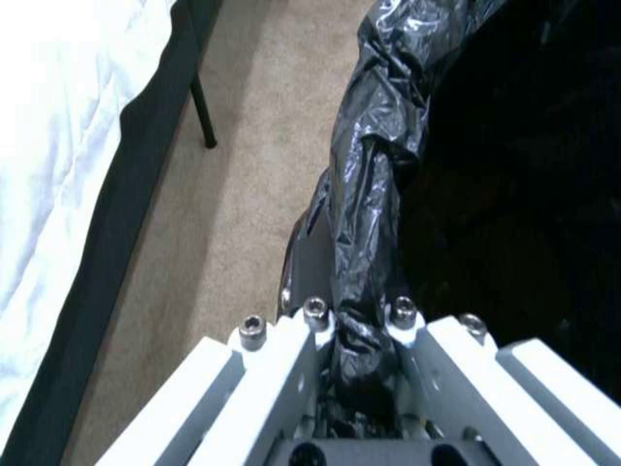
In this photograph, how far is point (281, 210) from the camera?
666mm

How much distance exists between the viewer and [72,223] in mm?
246

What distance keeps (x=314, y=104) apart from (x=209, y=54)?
0.35m

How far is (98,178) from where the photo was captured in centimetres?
27.2

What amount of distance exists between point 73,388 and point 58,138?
0.19 m

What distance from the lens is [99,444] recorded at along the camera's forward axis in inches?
18.63

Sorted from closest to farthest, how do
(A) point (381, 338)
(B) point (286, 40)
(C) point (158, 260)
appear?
(A) point (381, 338), (C) point (158, 260), (B) point (286, 40)

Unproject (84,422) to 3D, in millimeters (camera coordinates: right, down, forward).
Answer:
(-344, 225, 485)

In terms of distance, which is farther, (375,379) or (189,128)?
(189,128)

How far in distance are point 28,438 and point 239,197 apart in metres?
0.47

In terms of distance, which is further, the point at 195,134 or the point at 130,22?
the point at 195,134

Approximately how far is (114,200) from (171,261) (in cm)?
27.4

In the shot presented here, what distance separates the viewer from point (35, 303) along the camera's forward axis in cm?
21.5

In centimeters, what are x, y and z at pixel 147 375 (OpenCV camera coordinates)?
(-26.3, 18.0, 51.7)

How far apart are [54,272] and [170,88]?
0.31m

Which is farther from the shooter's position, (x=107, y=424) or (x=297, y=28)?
(x=297, y=28)

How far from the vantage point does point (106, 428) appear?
48.2 cm

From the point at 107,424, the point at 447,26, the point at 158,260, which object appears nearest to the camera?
the point at 447,26

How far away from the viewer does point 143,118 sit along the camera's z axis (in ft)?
1.31

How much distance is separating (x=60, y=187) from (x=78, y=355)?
0.15 metres

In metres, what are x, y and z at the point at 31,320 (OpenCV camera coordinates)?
(-0.186, 0.046, 0.212)

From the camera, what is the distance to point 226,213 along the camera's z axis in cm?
66.0

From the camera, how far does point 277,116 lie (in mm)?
795
